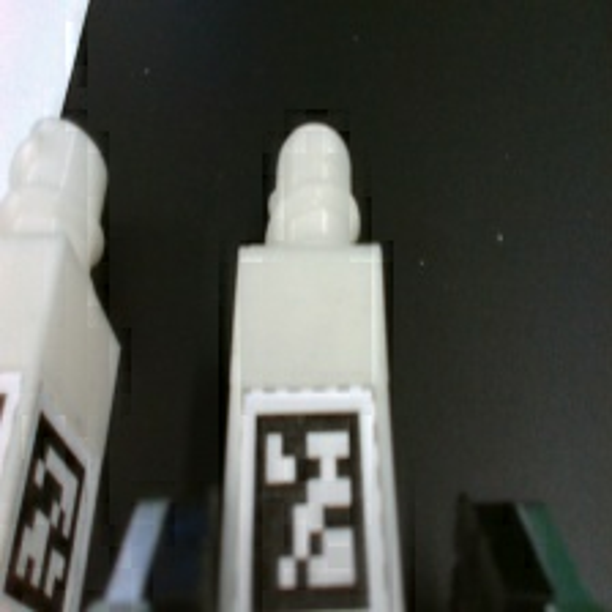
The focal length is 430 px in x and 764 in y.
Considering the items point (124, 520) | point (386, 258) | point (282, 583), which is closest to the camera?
point (282, 583)

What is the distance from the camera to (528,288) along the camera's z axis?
0.124m

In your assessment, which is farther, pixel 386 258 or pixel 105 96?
pixel 105 96

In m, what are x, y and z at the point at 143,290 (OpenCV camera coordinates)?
(-0.049, -0.002, 0.126)

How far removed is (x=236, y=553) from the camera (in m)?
0.068

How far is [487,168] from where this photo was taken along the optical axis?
13.7 cm

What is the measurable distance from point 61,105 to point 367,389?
5.02 inches

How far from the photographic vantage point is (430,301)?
123 millimetres

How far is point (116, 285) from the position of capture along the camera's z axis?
126 mm

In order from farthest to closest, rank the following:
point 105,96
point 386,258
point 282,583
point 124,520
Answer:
point 105,96 > point 386,258 > point 124,520 > point 282,583

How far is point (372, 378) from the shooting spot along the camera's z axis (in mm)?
80

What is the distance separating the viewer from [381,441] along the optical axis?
0.074 m

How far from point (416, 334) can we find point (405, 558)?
0.114 feet

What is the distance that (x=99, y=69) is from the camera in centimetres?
15.3

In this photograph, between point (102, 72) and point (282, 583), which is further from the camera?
point (102, 72)

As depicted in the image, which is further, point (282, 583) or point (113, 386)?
point (113, 386)

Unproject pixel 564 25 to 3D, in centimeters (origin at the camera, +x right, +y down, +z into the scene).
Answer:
(9.1, -5.6, 15.6)

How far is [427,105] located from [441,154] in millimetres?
13

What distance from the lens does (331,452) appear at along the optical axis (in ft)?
0.239

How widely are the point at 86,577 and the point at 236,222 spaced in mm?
66

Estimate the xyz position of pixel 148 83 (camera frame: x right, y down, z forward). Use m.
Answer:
(-0.056, -0.043, 0.151)
